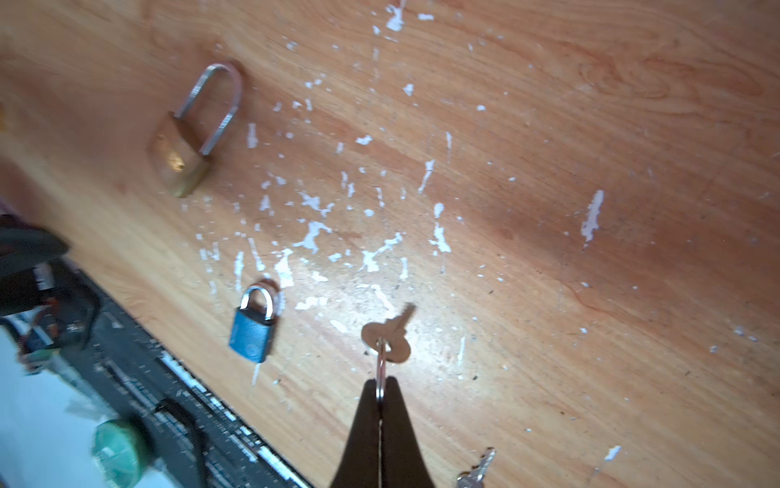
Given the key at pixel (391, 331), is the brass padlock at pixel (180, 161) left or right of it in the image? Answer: left
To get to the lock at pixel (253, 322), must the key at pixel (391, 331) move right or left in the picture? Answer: left
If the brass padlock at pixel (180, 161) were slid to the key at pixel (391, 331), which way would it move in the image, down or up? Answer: down
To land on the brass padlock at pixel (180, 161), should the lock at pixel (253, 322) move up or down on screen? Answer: up
